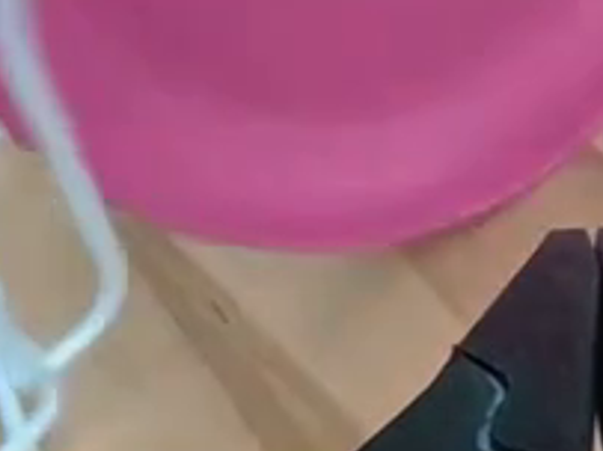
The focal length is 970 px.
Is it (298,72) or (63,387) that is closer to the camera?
(298,72)

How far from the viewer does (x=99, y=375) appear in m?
0.268

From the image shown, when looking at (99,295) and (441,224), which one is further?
(99,295)

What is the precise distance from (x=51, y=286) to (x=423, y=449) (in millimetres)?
235

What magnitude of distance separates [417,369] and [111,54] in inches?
3.95

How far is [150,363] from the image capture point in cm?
26.4

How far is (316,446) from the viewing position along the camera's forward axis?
238 millimetres

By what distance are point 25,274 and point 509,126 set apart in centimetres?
14.1

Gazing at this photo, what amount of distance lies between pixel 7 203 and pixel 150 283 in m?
0.057

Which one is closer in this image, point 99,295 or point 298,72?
point 298,72

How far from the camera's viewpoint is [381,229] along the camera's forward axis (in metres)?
0.229

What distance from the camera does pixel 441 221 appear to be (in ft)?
0.756

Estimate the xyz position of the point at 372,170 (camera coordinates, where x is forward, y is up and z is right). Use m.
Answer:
(0.231, 0.013, 0.017)

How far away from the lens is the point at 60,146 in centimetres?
18.6

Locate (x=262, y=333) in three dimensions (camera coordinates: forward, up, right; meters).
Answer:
(0.256, -0.027, -0.008)

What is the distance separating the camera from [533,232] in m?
0.241

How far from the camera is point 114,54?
20.2 cm

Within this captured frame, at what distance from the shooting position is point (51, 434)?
10.43 inches

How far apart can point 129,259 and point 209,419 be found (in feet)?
0.177

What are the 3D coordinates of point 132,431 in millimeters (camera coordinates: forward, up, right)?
(258, -49, -39)

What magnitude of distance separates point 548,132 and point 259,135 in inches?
2.68
